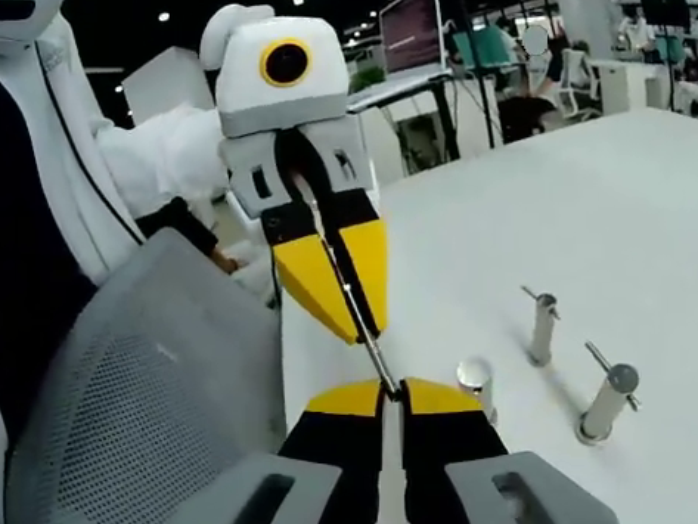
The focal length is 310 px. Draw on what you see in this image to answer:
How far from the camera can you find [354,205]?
5.58 inches

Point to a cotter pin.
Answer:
(378, 357)

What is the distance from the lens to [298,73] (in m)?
0.138

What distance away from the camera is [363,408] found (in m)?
0.089

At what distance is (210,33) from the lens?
130 mm

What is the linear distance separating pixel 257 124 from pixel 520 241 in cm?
29.7

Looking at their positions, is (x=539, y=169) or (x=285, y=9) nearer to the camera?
(x=539, y=169)

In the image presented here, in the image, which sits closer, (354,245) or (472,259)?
(354,245)

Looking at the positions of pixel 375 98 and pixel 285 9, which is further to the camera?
pixel 285 9

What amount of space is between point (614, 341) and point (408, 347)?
175mm

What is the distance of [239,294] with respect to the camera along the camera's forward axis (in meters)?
0.332

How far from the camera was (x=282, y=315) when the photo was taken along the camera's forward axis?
0.353 metres

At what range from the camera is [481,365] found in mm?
148

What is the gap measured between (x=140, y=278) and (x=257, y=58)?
0.204 meters

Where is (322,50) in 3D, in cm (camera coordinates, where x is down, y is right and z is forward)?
(-10.7, -1.6, 13.4)

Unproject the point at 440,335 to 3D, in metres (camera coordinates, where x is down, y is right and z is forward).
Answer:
(0.064, 0.077, 0.255)

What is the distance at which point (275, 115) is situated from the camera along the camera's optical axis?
0.156 metres

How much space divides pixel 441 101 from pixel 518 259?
2.259 ft
